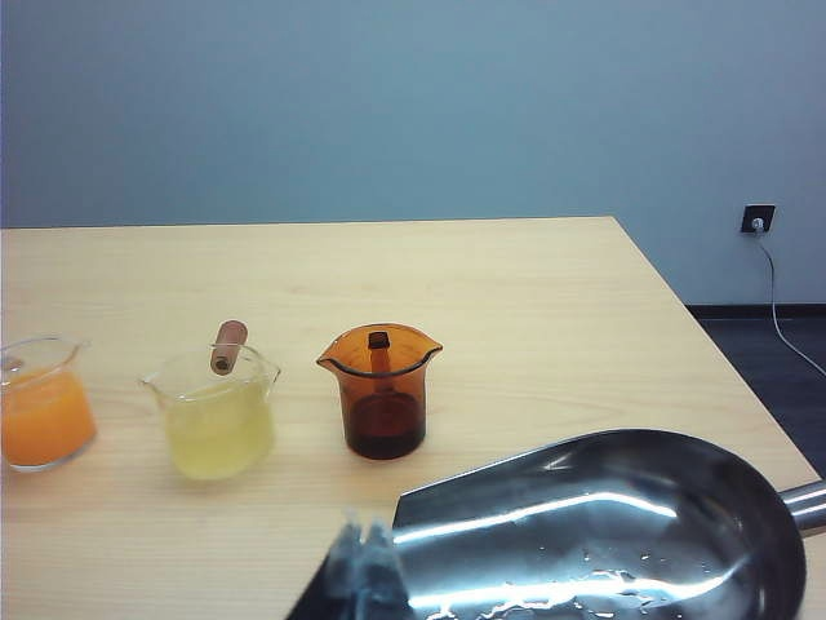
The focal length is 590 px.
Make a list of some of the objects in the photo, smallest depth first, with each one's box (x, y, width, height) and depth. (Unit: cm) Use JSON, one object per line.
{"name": "metal scoop", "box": [394, 430, 432, 190], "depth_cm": 27.4}
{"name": "glass cup yellow liquid", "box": [143, 345, 137, 135], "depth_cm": 32.1}
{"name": "glass cup orange liquid", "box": [1, 337, 95, 134], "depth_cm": 33.5}
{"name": "brown glass cup", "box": [316, 323, 127, 137], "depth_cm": 35.5}
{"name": "black power outlet", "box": [741, 204, 35, 28], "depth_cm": 186.2}

